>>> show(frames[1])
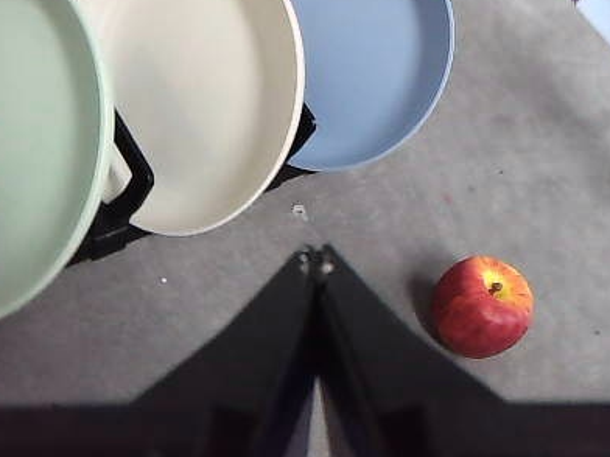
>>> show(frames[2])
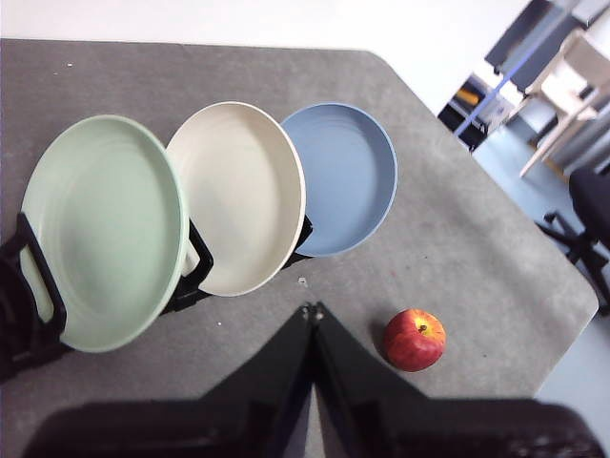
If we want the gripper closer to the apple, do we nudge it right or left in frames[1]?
right
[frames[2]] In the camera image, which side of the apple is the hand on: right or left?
left
